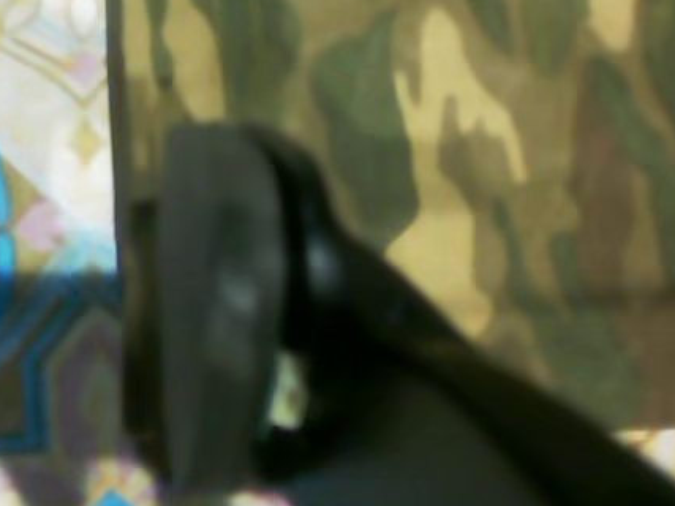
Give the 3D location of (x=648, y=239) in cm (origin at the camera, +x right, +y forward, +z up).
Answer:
(5.7, 19.1, 0.3)

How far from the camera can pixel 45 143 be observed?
17.4 cm

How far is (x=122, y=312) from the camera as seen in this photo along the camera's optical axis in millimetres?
179

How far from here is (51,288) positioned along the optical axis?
17.6 centimetres

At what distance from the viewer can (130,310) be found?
0.178 m

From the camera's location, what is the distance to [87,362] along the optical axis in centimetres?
18.0

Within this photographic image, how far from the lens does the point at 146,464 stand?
0.603ft

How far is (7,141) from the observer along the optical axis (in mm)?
172

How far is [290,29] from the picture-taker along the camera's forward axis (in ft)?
0.587

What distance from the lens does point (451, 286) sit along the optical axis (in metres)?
0.185

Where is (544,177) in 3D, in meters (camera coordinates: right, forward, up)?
(0.038, 0.188, 0.015)

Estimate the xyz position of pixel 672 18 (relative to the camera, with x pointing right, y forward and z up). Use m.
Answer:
(0.063, 0.193, 0.046)
